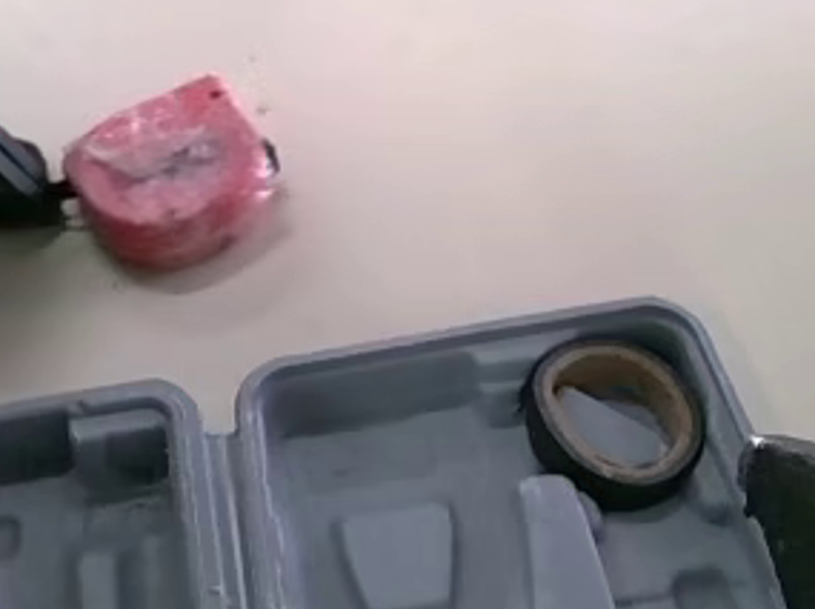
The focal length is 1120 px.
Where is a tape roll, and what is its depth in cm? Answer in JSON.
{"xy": [604, 370], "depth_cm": 28.6}
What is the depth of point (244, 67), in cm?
38.7
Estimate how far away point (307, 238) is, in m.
0.340
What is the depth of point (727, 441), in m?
0.267
